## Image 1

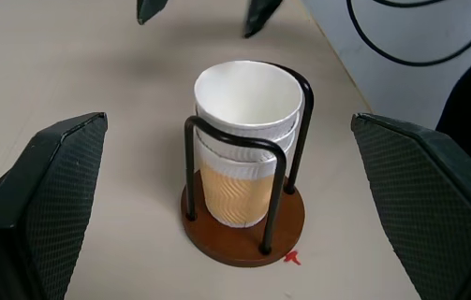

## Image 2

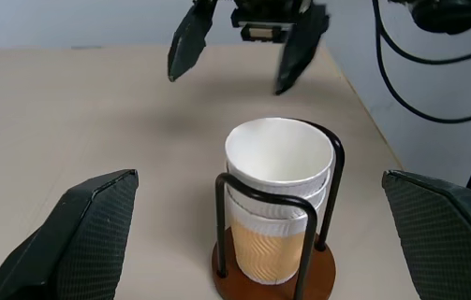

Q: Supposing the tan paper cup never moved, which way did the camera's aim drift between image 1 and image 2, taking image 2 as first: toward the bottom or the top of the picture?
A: the bottom
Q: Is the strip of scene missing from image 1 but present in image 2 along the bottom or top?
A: top
